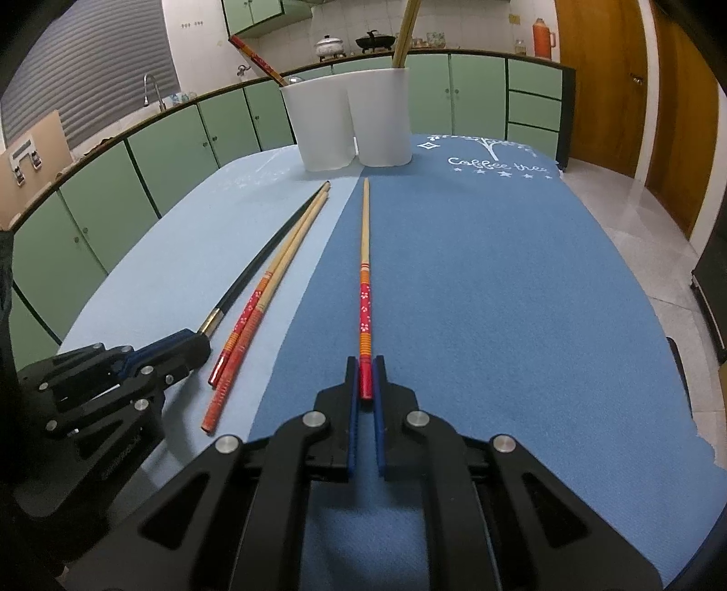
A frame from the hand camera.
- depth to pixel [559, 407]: 9.8 cm.
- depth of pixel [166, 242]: 27.4 cm.
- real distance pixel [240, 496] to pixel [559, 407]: 13.1 cm.
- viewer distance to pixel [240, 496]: 5.3 cm.
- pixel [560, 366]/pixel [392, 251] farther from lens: Pixel [392, 251].
